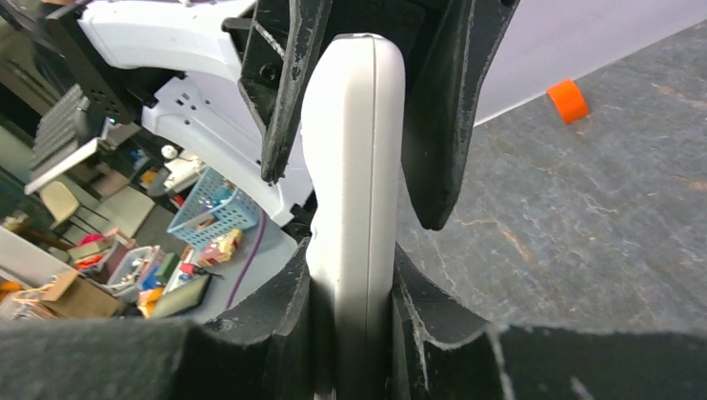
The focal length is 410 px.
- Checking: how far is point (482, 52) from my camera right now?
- 4.9 inches
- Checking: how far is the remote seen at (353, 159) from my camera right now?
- 3.3 inches
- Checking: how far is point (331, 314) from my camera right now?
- 3.7 inches
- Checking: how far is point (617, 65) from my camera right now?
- 22.1 inches
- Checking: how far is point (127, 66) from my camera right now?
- 15.2 inches
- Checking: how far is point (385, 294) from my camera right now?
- 3.7 inches
